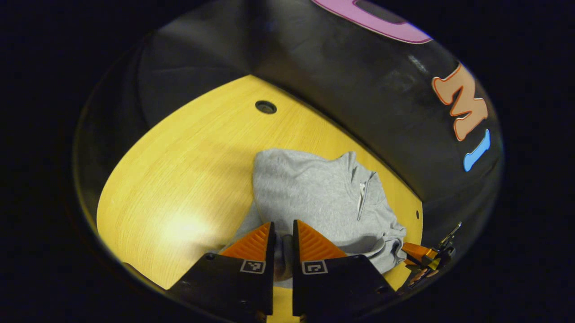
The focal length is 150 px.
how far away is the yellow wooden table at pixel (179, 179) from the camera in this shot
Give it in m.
0.172 metres.
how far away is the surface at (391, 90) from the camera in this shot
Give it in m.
0.227 metres.
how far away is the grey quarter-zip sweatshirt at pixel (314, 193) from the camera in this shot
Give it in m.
0.245 metres.
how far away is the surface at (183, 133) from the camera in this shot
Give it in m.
0.207 metres.
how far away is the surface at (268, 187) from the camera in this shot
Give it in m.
0.212 metres.
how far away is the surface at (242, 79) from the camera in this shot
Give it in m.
0.348 metres.
